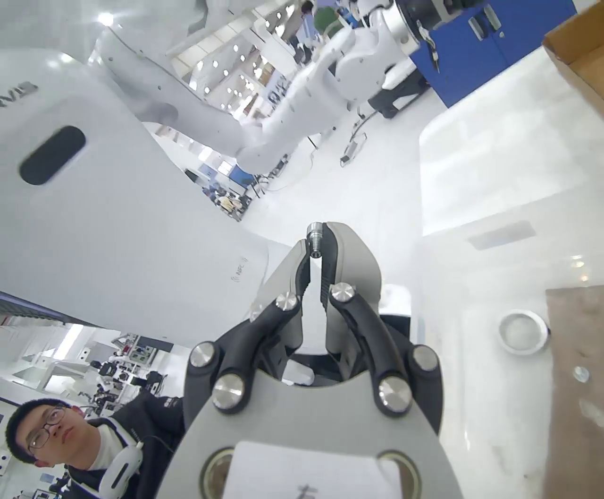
Camera-to-surface at (441, 76) range? Use metres.
around 1.050m
From the camera, how far is the surface at (182, 319)? Use metres.
around 0.296m
I want to know how far the small metal pin @ (315, 240) is from the camera. Use metres.
around 0.126m
Now find how far the surface at (182, 319) is from the small metal pin @ (315, 240). Use metres.
around 0.266m
Of the two, the surface at (468, 30) and the surface at (282, 47), which one is farther back?
the surface at (282, 47)
Verify: the surface at (408, 219) has smaller depth from the camera than the surface at (118, 141). Yes or no?
no
Please estimate how far the surface at (468, 30) lies from the surface at (408, 219). Use metres.
around 0.970m
